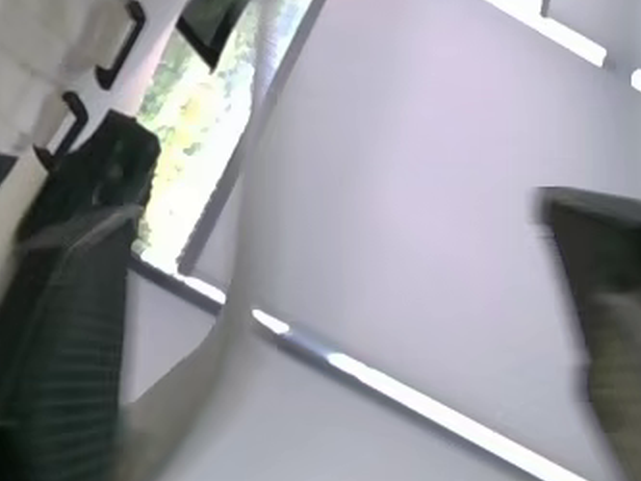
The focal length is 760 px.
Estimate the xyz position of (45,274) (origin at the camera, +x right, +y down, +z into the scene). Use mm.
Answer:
(-29, 4, 78)

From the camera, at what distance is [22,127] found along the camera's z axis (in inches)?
10.70

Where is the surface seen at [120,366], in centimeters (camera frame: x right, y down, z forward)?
(-2.5, 1.6, 9.3)

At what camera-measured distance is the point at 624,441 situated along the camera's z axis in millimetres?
91

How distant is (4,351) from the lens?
0.069 metres

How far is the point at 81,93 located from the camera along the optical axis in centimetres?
26.5

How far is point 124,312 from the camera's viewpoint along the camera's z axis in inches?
3.84

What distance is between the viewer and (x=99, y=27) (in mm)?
248

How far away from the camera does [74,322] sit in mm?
77

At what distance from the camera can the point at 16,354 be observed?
0.225 feet

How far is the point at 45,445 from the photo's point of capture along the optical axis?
70 mm
